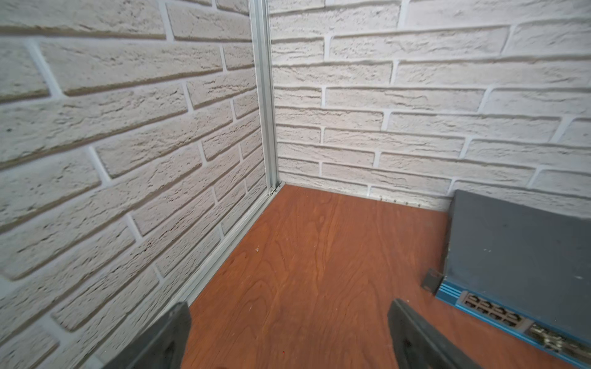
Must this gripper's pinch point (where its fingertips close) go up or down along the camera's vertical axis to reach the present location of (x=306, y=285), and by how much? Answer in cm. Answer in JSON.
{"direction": "down", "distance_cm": 10.0}

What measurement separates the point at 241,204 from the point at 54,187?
1.090ft

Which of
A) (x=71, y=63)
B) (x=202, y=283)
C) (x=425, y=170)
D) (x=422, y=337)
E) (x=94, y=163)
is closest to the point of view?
(x=422, y=337)

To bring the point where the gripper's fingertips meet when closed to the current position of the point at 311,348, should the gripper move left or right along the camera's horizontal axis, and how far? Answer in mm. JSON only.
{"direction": "right", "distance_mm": 26}

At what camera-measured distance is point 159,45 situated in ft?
0.885

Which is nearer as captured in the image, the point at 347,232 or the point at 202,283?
the point at 202,283

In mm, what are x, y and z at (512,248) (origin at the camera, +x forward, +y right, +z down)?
(340, 363, 89)

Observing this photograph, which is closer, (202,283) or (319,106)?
(202,283)

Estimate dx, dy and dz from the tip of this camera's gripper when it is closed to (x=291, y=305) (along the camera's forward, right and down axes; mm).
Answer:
(227, 1, 117)

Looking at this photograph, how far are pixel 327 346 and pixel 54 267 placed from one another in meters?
0.323

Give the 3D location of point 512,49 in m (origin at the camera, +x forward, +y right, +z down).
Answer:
(0.351, 0.375, -0.223)

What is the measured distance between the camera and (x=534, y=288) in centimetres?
28.5

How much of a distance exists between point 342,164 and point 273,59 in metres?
0.300

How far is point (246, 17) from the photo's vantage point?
0.415 meters

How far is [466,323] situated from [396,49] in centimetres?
44.9

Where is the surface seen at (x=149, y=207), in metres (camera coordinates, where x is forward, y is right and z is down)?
(0.296, -0.202, 0.023)

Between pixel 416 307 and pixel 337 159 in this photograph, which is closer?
pixel 416 307

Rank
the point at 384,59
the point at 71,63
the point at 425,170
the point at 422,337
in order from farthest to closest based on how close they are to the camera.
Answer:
the point at 425,170, the point at 384,59, the point at 71,63, the point at 422,337

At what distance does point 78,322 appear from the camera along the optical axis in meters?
0.242

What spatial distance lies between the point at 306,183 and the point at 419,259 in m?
0.343

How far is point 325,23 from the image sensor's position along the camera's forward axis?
0.421 meters

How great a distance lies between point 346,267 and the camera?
1.233 feet

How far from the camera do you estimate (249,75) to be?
1.491 feet

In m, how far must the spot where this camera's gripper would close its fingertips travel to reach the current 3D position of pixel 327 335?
0.240

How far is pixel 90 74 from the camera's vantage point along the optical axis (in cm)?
21.2

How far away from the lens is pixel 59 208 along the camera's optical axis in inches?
8.20

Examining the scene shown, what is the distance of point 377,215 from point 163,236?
0.437 meters
